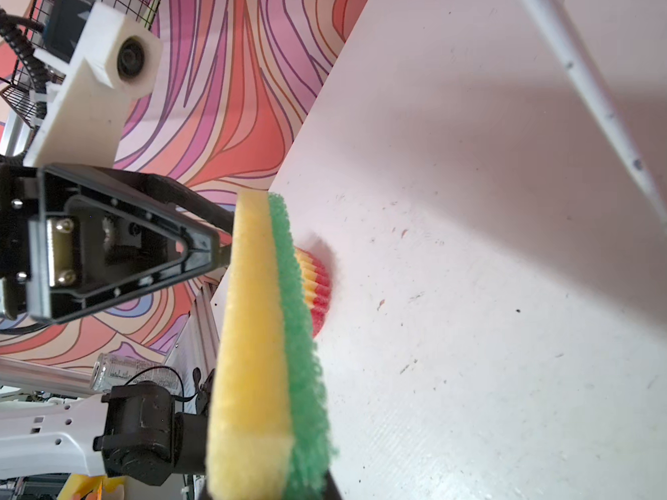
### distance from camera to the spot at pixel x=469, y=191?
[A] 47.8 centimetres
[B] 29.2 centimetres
B

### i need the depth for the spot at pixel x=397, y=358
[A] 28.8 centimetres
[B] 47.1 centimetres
A

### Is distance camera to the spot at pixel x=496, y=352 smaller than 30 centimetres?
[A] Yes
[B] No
A

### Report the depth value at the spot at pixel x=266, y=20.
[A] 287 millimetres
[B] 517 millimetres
B

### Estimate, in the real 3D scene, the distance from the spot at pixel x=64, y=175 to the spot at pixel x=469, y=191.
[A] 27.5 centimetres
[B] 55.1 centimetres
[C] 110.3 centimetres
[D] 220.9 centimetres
A

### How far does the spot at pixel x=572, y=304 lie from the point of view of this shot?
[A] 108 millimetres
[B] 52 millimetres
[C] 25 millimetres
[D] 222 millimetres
D

